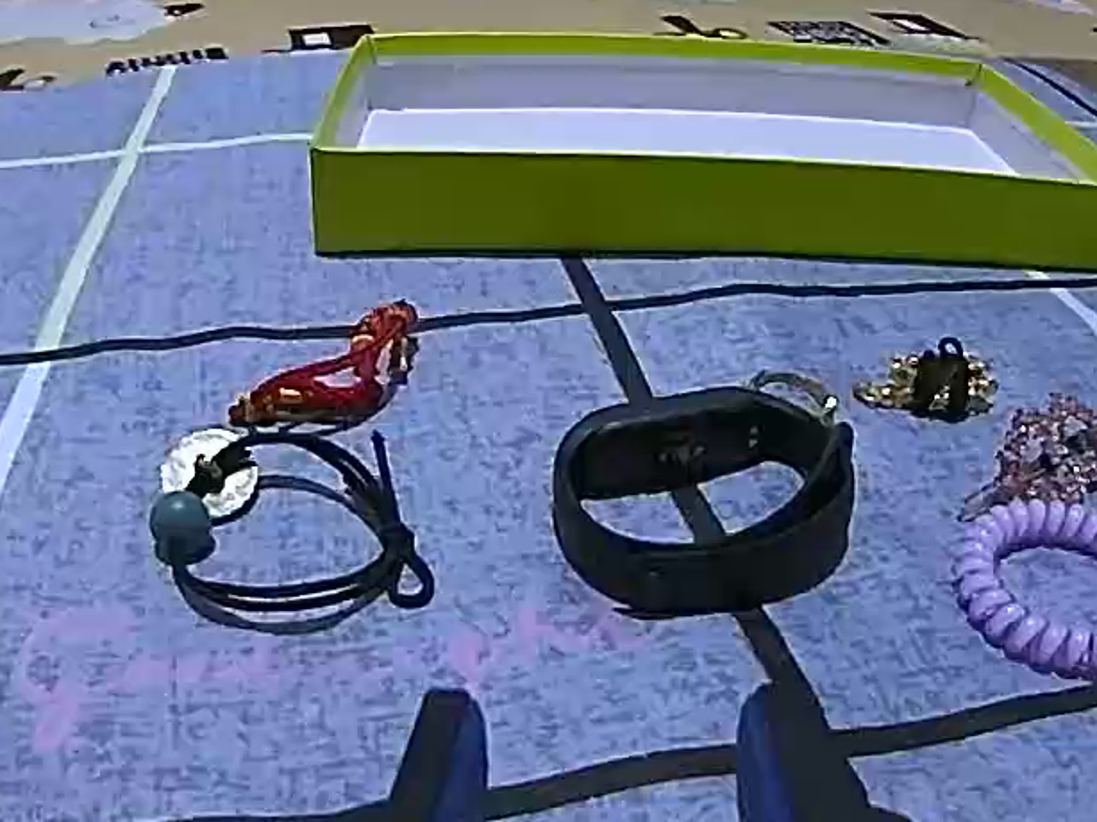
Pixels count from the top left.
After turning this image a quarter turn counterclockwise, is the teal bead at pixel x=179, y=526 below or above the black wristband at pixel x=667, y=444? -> below
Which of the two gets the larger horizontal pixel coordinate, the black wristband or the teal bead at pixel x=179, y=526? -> the black wristband
